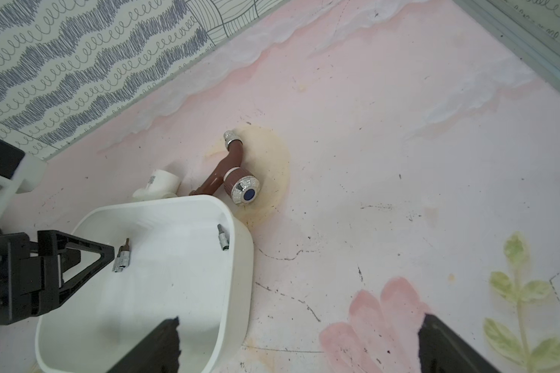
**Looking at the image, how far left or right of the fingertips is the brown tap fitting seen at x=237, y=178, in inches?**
Left 2.8 inches.

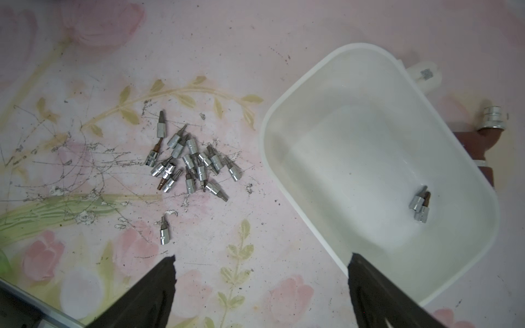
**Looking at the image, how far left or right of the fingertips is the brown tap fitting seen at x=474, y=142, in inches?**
Right 10.2 inches.

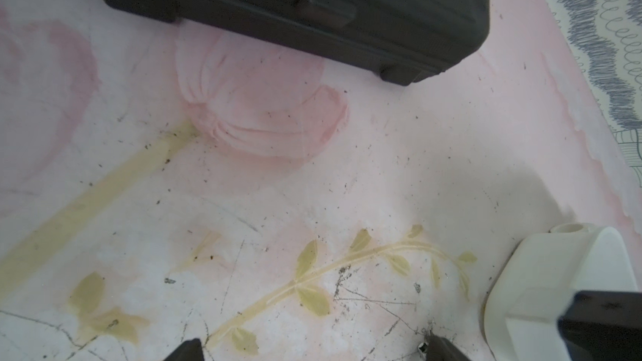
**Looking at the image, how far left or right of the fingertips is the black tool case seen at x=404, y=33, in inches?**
Right 2.0 inches.

